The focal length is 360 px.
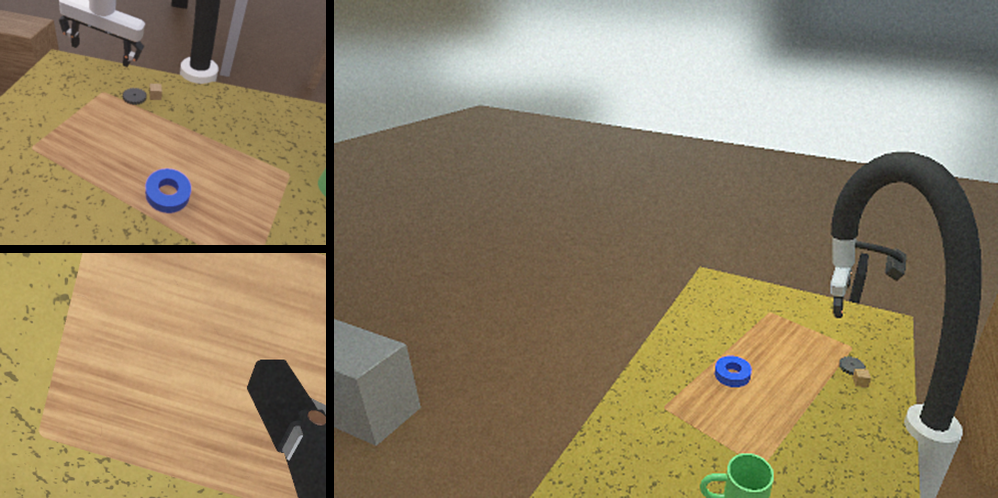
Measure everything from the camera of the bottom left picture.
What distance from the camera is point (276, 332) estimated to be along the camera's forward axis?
248mm

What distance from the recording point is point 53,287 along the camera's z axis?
227 millimetres

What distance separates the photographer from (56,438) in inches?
11.90

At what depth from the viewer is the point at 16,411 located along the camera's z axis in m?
0.287

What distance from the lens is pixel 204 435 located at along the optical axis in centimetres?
29.9
